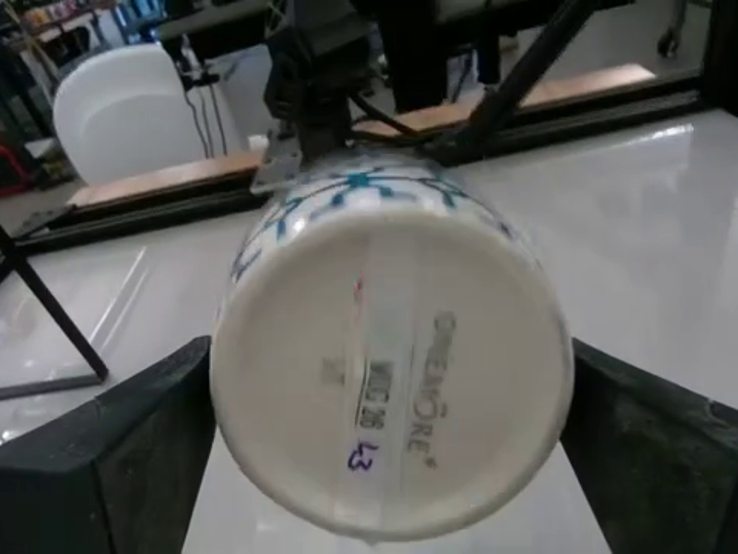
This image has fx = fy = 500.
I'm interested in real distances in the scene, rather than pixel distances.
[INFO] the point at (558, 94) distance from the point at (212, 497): 0.527 m
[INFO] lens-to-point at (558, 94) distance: 0.561 m
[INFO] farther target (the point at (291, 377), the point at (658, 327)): The point at (658, 327)
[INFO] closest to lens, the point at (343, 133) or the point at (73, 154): The point at (343, 133)
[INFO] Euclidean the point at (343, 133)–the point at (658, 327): 0.317 m
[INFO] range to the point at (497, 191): 0.445 m
